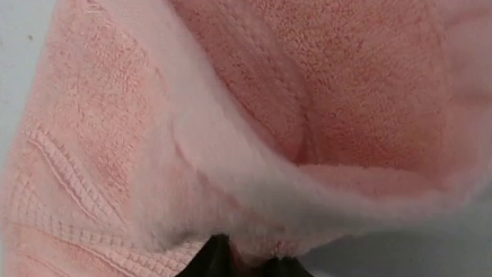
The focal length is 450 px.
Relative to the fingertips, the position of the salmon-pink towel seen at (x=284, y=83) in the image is higher.
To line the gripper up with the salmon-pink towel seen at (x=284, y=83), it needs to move 0.5 in to the right.
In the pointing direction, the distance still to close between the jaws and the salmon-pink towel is 1.1 in.
